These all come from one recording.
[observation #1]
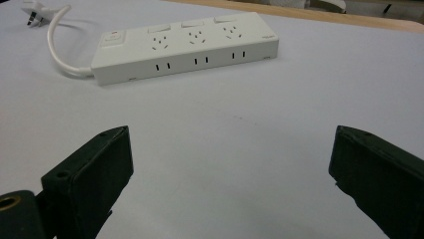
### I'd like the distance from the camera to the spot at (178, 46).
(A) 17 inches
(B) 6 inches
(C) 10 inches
(C) 10 inches

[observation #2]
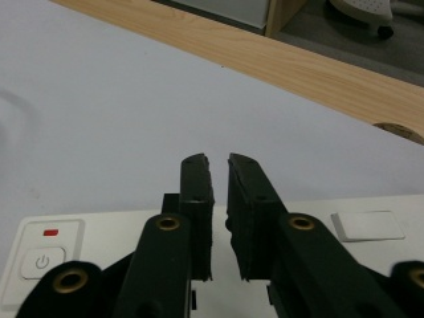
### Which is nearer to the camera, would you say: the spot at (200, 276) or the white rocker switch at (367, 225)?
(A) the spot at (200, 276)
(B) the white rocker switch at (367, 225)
(A) the spot at (200, 276)

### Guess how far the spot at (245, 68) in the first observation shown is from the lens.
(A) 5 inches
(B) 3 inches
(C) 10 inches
(C) 10 inches

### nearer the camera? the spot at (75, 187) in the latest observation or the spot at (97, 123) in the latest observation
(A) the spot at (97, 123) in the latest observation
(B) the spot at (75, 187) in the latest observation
(B) the spot at (75, 187) in the latest observation

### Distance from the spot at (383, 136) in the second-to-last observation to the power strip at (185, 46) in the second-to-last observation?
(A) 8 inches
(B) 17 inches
(A) 8 inches

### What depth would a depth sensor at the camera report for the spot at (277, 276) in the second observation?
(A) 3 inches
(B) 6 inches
(A) 3 inches

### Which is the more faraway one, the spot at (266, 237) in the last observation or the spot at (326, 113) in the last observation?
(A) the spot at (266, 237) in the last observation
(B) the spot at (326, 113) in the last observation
(B) the spot at (326, 113) in the last observation

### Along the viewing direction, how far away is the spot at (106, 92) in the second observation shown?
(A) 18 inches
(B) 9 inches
(B) 9 inches

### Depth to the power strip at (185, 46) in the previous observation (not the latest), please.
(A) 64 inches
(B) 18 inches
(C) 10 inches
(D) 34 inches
(C) 10 inches

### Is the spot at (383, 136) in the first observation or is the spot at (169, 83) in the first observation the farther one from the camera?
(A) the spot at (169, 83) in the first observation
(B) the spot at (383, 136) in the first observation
(A) the spot at (169, 83) in the first observation

